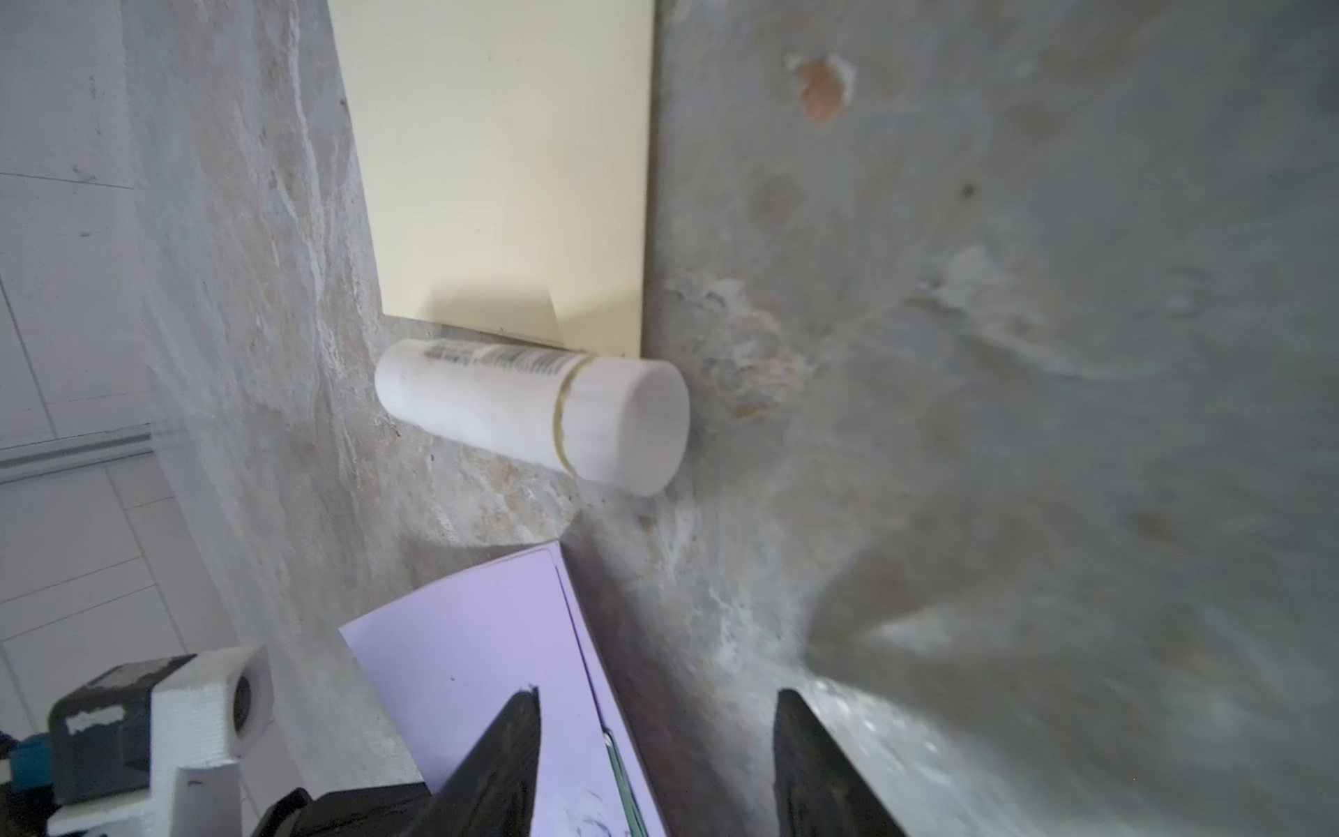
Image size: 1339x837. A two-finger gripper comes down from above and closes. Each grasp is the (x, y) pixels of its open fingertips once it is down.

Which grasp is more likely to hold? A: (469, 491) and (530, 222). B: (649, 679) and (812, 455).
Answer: A

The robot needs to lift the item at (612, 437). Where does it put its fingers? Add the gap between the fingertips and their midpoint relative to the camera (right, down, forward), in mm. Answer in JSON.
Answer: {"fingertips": [[526, 292], [536, 472]], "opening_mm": 44, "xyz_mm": [-30, -15, 122]}

